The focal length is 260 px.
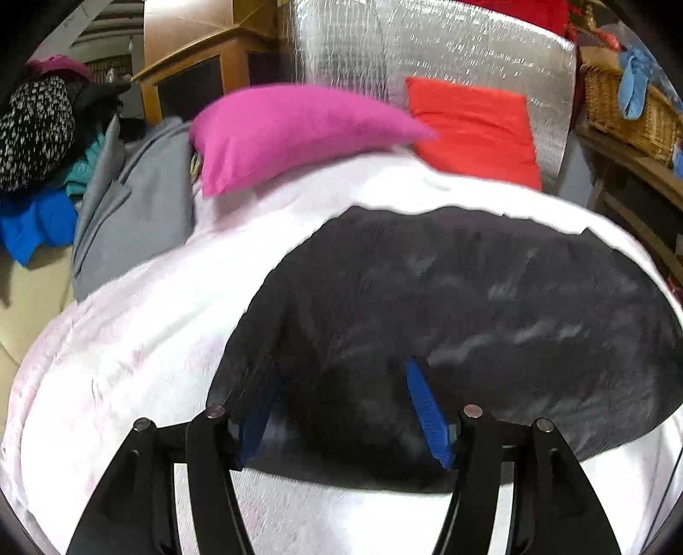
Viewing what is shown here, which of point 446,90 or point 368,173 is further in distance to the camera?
point 446,90

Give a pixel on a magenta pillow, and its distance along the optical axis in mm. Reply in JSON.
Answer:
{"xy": [290, 132], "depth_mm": 302}

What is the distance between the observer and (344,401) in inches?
5.04

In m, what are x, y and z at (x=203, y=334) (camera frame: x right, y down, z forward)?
(-0.129, 0.039, 0.220)

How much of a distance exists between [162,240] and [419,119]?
69.8 centimetres

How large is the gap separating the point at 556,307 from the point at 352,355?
167 millimetres

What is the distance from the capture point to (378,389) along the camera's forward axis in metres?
0.131

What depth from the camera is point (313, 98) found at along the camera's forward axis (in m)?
0.318

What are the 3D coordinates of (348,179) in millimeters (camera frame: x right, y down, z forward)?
(11, -191, 409)

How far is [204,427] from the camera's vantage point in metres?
0.063

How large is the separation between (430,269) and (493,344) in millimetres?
79

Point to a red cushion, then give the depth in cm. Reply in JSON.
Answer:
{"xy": [474, 127], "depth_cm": 54.8}

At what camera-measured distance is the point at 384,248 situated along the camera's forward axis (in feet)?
0.713

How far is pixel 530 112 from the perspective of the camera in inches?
21.19

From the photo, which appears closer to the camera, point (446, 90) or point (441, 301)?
point (441, 301)

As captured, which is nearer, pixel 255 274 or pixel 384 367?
pixel 384 367

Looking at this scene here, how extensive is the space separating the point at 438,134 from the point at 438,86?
205 millimetres

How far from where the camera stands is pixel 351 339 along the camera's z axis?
0.518 feet

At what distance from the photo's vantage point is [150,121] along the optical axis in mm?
554
